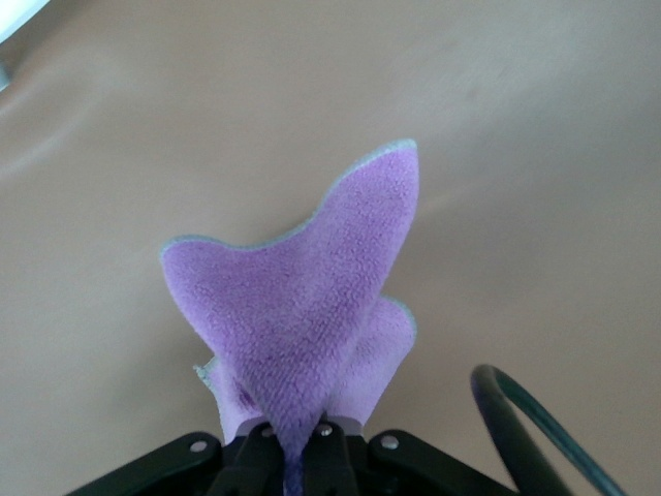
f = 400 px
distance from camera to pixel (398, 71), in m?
0.368 m
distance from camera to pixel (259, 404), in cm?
12.5 cm
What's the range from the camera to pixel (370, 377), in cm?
15.9 cm
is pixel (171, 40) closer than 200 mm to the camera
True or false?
false
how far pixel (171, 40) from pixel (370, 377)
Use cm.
38.2 cm
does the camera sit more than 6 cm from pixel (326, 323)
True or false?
true
